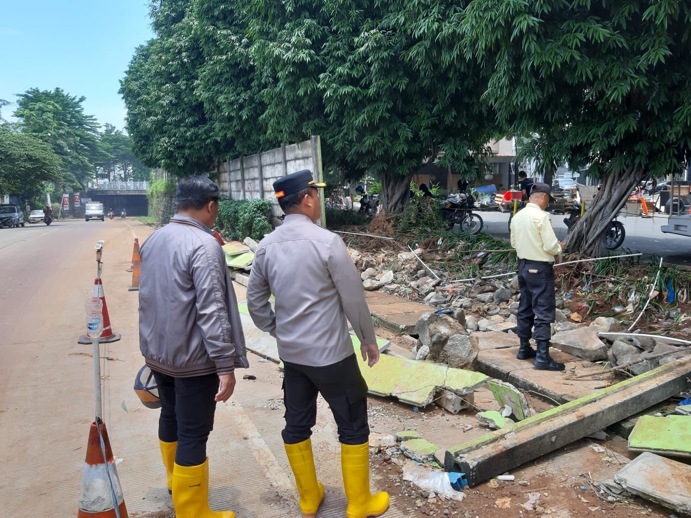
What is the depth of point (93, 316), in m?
3.025
